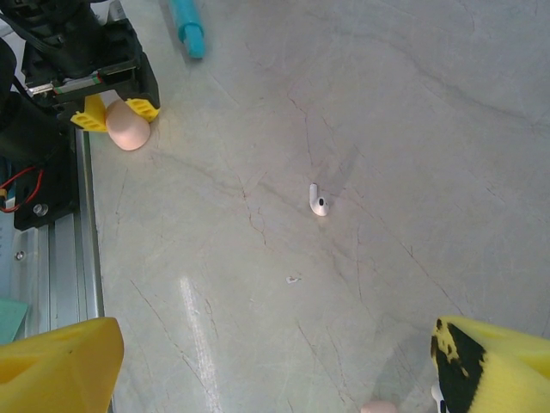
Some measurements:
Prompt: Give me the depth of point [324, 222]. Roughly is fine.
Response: 28 cm

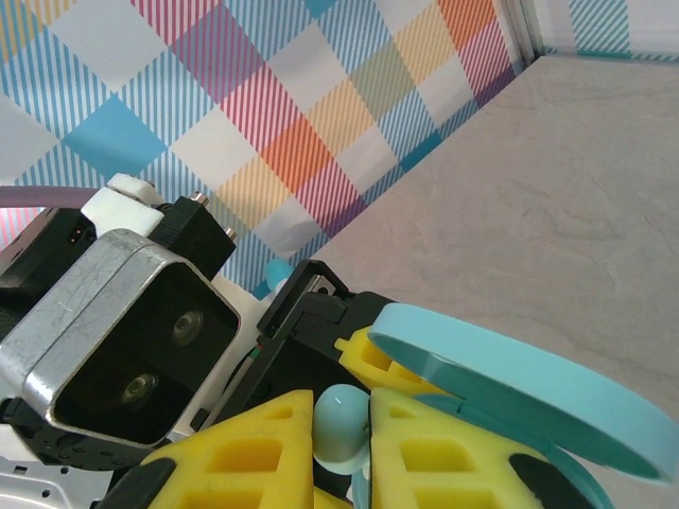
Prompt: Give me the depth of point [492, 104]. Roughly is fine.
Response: 65 cm

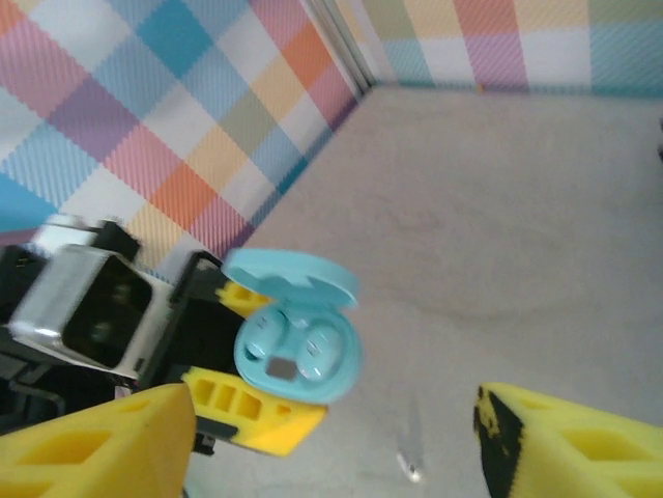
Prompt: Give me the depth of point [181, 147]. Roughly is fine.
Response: 67 cm

